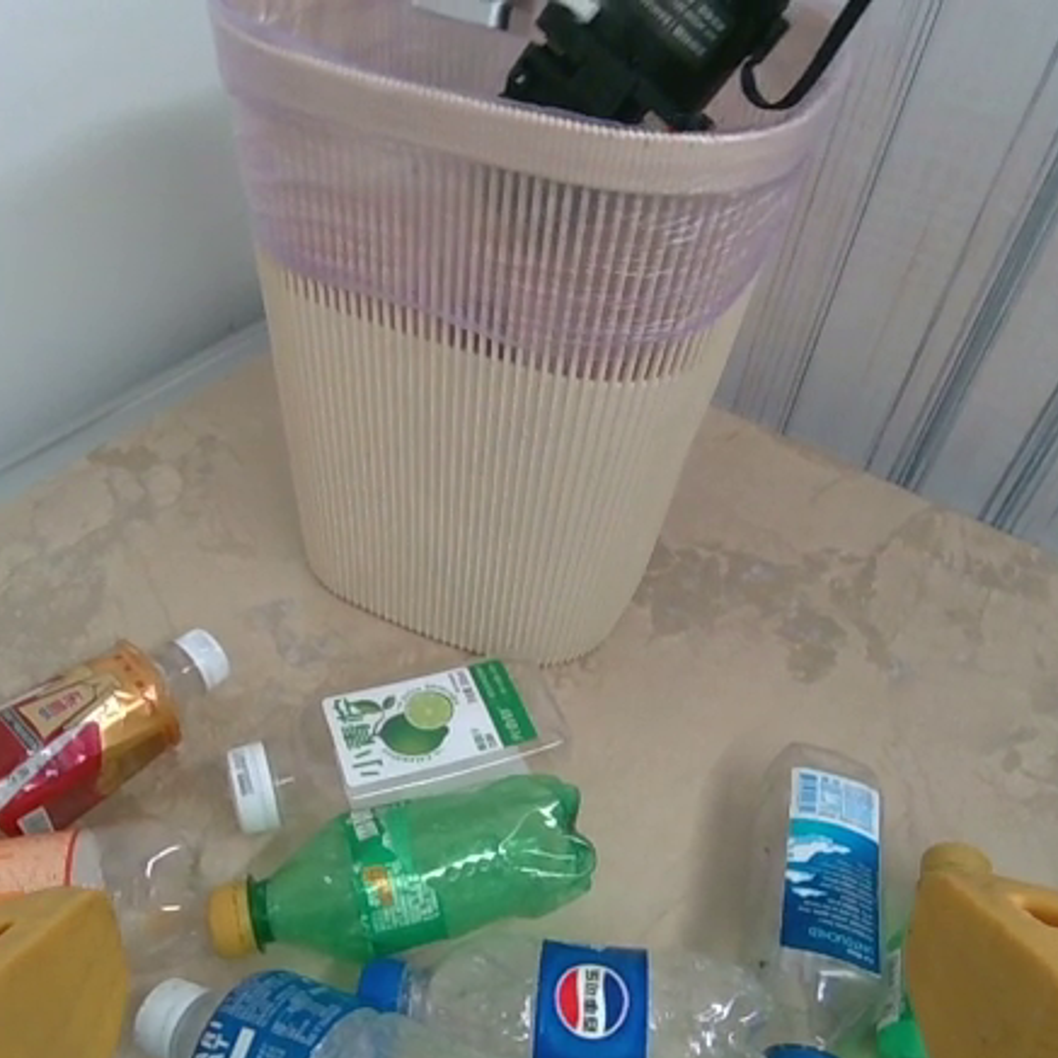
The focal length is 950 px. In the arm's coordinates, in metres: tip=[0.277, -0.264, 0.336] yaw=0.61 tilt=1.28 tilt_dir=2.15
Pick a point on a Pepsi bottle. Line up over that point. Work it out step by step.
Pepsi bottle: at (630, 1020)
Spot straight below the gripper: below the image
Offset right in the image ≈ 0.069 m
Offset up in the image ≈ 0.095 m
Image right, in the arm's axes = (cos(yaw), sin(yaw)) = (cos(0.61), sin(0.61)) = (0.820, 0.573)
Image up, in the arm's axes = (-sin(yaw), cos(yaw)) = (-0.573, 0.820)
Move = offset right × image right + offset up × image up = 0.069 × (0.820, 0.573) + 0.095 × (-0.573, 0.820) = (0.002, 0.117) m
Goal = tip + move = (0.277, -0.264) + (0.002, 0.117) = (0.279, -0.147) m
Distance to move = √(0.002² + 0.117²) = 0.117 m
Lined up to begin with (within 0.02 m)? 0.117 ≥ 0.02, so no
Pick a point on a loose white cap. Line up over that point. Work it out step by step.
Loose white cap: at (255, 775)
Spot straight below the gripper: below the image
Offset right in the image ≈ -0.088 m
Offset up in the image ≈ 0.201 m
Image right, in the arm's axes = (cos(yaw), sin(yaw)) = (cos(0.61), sin(0.61)) = (0.820, 0.573)
Image up, in the arm's axes = (-sin(yaw), cos(yaw)) = (-0.573, 0.820)
Move = offset right × image right + offset up × image up = -0.088 × (0.820, 0.573) + 0.201 × (-0.573, 0.820) = (-0.187, 0.114) m
Goal = tip + move = (0.277, -0.264) + (-0.187, 0.114) = (0.090, -0.150) m
Distance to move = √((-0.187)² + 0.114²) = 0.219 m
Lined up to begin with (within 0.02 m)? 0.219 ≥ 0.02, so no
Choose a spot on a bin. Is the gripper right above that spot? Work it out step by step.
Bin: at (509, 412)
Spot straight below the gripper: below the image
Offset right in the image ≈ 0.014 m
Offset up in the image ≈ 0.298 m
Image right, in the arm's axes = (cos(yaw), sin(yaw)) = (cos(0.61), sin(0.61)) = (0.820, 0.573)
Image up, in the arm's axes = (-sin(yaw), cos(yaw)) = (-0.573, 0.820)
Move = offset right × image right + offset up × image up = 0.014 × (0.820, 0.573) + 0.298 × (-0.573, 0.820) = (-0.159, 0.252) m
Goal = tip + move = (0.277, -0.264) + (-0.159, 0.252) = (0.118, -0.012) m
Distance to move = √((-0.159)² + 0.252²) = 0.298 m
Lined up (within 0.02 m)? 0.298 ≥ 0.02, so no
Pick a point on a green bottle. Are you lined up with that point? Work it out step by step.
Green bottle: at (415, 875)
Spot straight below the gripper: below the image
Offset right in the image ≈ -0.013 m
Offset up in the image ≈ 0.151 m
Image right, in the arm's axes = (cos(yaw), sin(yaw)) = (cos(0.61), sin(0.61)) = (0.820, 0.573)
Image up, in the arm's axes = (-sin(yaw), cos(yaw)) = (-0.573, 0.820)
Move = offset right × image right + offset up × image up = -0.013 × (0.820, 0.573) + 0.151 × (-0.573, 0.820) = (-0.097, 0.116) m
Goal = tip + move = (0.277, -0.264) + (-0.097, 0.116) = (0.180, -0.148) m
Distance to move = √((-0.097)² + 0.116²) = 0.151 m
Lined up (within 0.02 m)? 0.151 ≥ 0.02, so no
